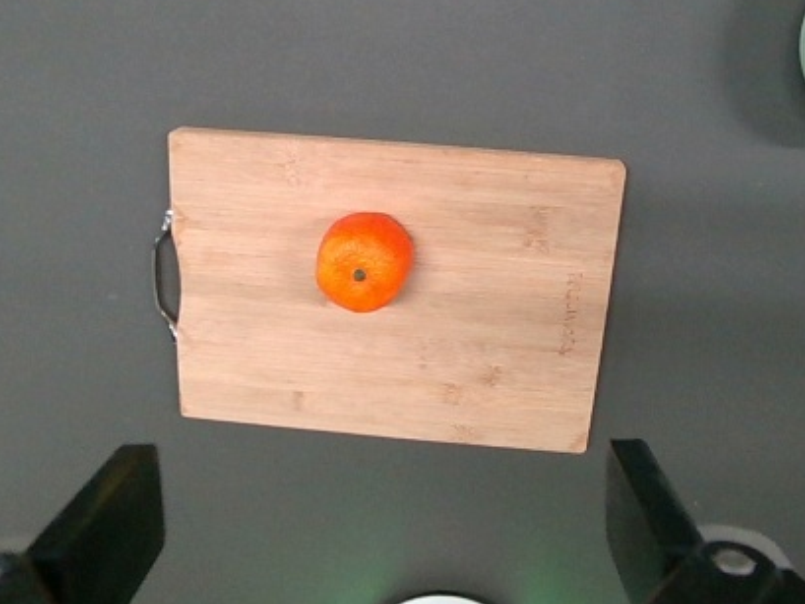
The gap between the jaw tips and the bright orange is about 35.6cm.
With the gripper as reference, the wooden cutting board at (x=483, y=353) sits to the right.
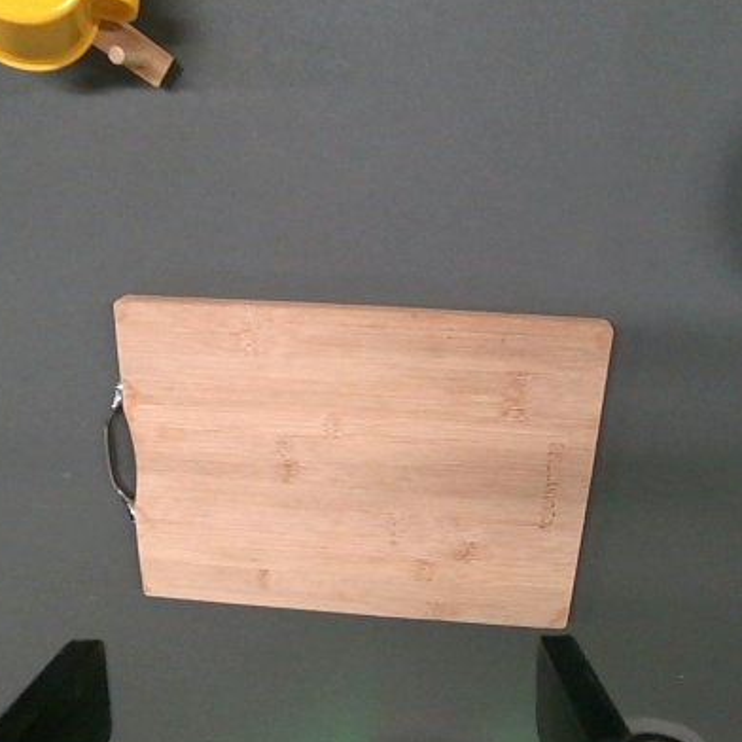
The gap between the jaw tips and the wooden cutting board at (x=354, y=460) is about 35.6cm.
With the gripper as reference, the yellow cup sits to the left.
